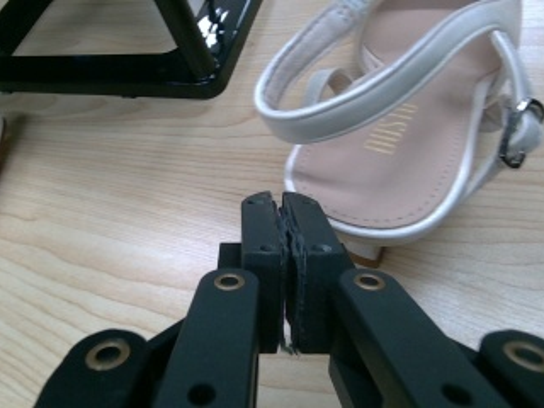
Which is the more distant of pixel column 67, row 92 and pixel column 281, row 216? Answer in a sentence. Pixel column 67, row 92 sits farther back.
whether pixel column 276, row 220 is farther from the viewer than pixel column 473, row 284
(Y/N) N
From the camera, how far is pixel column 0, row 315? Tell me briefly. 7.6 inches, roughly.
